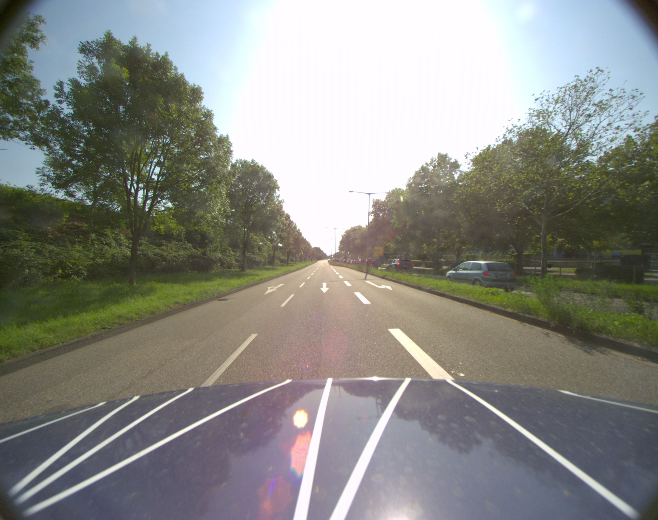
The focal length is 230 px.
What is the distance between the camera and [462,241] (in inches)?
1537

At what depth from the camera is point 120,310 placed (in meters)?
6.54

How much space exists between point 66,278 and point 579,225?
41.4 meters

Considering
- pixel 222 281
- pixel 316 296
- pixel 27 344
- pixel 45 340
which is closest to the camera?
pixel 27 344

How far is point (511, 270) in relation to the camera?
33.4 ft

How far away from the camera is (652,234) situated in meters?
18.1

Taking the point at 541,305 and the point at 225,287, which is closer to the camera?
the point at 541,305

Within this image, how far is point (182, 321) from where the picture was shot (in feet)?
22.1

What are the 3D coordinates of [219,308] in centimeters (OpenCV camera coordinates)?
(-411, 169, 858)

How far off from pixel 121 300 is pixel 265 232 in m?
16.4

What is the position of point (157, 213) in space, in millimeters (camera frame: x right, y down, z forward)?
(-8881, -2530, 11836)

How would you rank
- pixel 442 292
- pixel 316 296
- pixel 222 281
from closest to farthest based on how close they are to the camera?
pixel 442 292
pixel 316 296
pixel 222 281

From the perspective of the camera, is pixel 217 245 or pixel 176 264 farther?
pixel 217 245

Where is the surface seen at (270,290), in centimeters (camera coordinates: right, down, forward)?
(-337, 160, 1310)

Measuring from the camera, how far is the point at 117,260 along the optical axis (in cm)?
1427

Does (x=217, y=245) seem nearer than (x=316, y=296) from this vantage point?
No

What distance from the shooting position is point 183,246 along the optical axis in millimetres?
22466

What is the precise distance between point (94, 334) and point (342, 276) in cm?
1841

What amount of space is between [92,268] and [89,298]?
5.50m

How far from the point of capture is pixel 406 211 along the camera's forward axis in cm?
2833

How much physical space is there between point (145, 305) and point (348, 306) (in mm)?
6907

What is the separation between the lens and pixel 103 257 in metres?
13.8

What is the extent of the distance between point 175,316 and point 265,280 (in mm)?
11129
